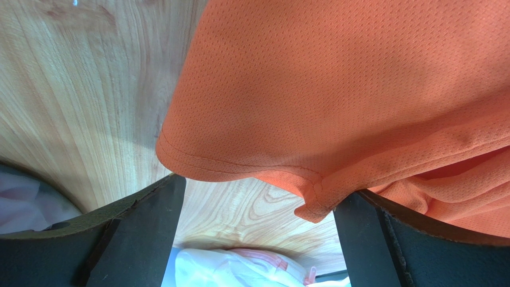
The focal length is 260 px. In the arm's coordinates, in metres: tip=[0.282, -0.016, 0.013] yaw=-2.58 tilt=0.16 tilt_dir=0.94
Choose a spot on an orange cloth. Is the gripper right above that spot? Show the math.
Orange cloth: pixel (342, 95)
Going straight down, the gripper lands at: (259, 169)
Error right in the image ~ 0.032 m
Error up in the image ~ 0.064 m
Image right, in the arm's axes = (cos(yaw), sin(yaw)) = (cos(-2.58), sin(-2.58)) = (-0.846, -0.533)
Image up, in the arm's axes = (-sin(yaw), cos(yaw)) = (0.533, -0.846)
Move = error right * image right + error up * image up = 0.032 * (-0.846, -0.533) + 0.064 * (0.533, -0.846) = (0.007, -0.071) m
New position = tip + move = (0.282, -0.016) + (0.007, -0.071) = (0.289, -0.087) m
Distance to move = sqrt(0.007**2 + (-0.071)**2) = 0.071 m
Lined up (within 0.02 m)? 0.071 >= 0.02, so no
